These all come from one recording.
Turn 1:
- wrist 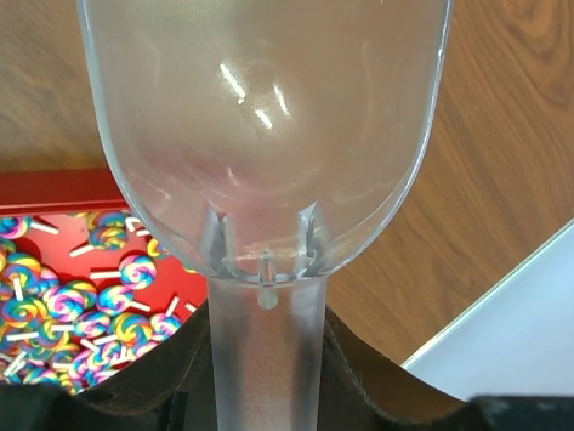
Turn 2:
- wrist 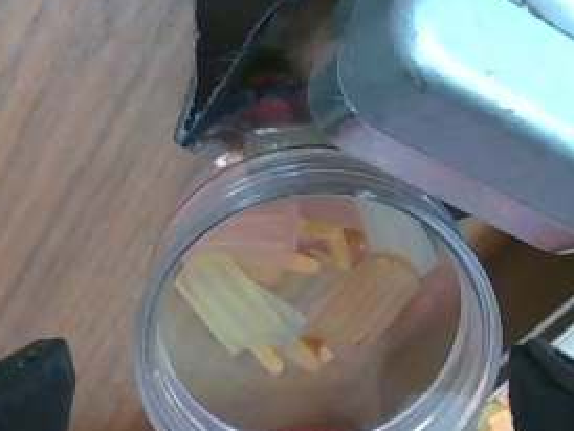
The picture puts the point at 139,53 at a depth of 25 cm.
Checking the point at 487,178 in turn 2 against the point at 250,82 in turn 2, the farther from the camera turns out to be the point at 250,82 in turn 2.
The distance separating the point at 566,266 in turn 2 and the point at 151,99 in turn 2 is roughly 13 cm.
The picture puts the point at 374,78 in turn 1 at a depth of 9 cm.
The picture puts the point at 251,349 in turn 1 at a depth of 10 cm.
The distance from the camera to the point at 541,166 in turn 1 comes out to 45 cm.
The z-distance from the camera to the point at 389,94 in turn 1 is 9 cm.
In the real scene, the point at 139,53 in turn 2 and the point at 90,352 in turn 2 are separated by 10 cm, point to point.
